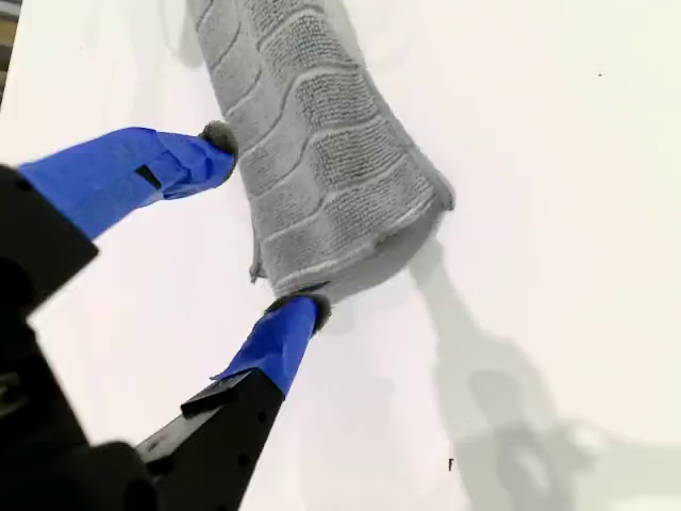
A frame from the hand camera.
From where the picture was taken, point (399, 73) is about 19.0cm away.
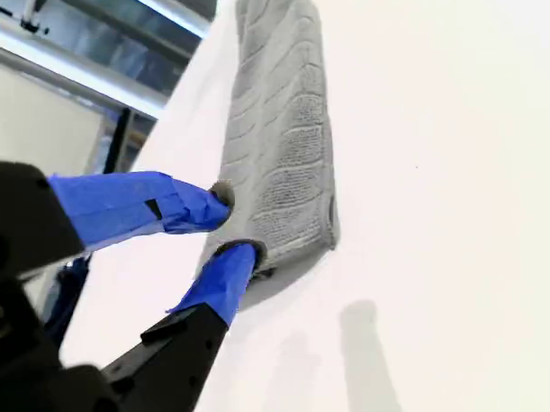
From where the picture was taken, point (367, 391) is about 15.4cm away.
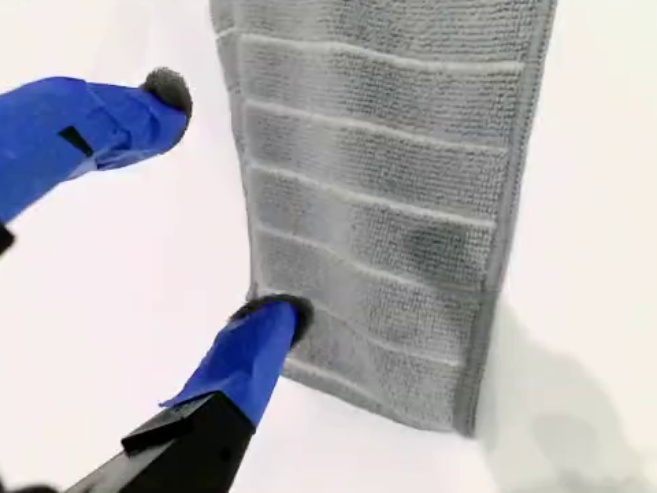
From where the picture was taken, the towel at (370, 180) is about 18.4cm away.
